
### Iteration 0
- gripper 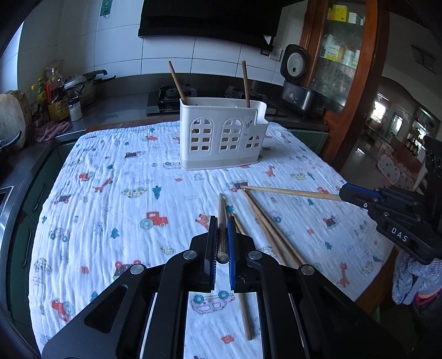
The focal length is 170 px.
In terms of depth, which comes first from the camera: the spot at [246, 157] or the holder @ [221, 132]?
holder @ [221, 132]
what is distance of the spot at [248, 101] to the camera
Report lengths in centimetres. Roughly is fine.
30
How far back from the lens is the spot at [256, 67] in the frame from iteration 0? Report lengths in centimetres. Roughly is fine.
107
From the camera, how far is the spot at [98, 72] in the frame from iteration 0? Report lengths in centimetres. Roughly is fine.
58

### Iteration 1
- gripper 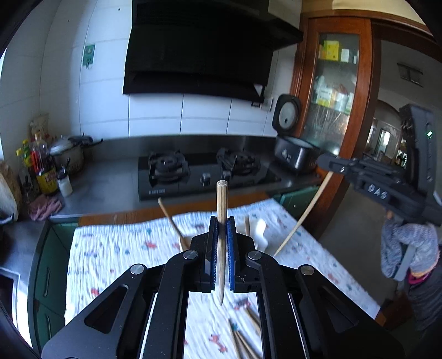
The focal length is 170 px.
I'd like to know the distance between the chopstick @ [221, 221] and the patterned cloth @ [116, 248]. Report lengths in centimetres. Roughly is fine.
44
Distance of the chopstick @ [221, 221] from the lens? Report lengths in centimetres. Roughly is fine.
11
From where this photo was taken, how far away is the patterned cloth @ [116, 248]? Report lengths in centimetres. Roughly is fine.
39
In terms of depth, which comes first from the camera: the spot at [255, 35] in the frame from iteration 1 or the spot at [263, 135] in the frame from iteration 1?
spot at [255, 35] in the frame from iteration 1
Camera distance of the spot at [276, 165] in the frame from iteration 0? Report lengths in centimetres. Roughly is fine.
43

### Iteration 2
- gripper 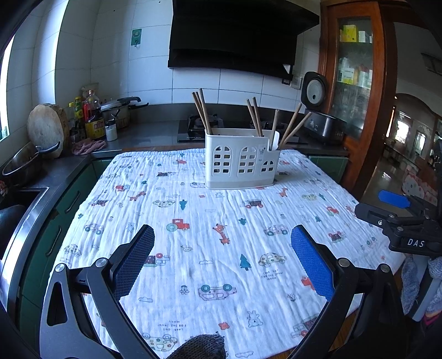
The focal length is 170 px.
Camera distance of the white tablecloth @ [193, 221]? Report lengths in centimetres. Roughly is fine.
33
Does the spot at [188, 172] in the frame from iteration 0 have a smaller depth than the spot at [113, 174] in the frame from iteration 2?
Yes
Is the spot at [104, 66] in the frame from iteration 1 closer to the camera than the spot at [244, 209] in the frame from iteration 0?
No
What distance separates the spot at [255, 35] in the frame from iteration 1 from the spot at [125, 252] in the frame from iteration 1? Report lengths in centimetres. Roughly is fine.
120
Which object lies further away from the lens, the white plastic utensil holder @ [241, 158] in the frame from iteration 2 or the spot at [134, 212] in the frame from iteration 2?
white plastic utensil holder @ [241, 158] in the frame from iteration 2
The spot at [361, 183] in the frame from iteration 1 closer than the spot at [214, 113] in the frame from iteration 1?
Yes
